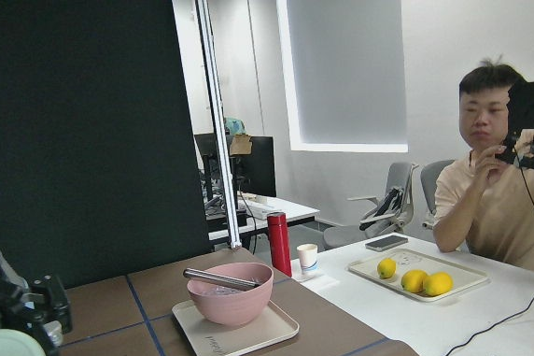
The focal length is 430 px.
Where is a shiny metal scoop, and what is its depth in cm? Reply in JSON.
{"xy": [239, 284], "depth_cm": 96.8}
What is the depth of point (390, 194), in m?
2.797
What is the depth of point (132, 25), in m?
1.336
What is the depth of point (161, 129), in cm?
142.8
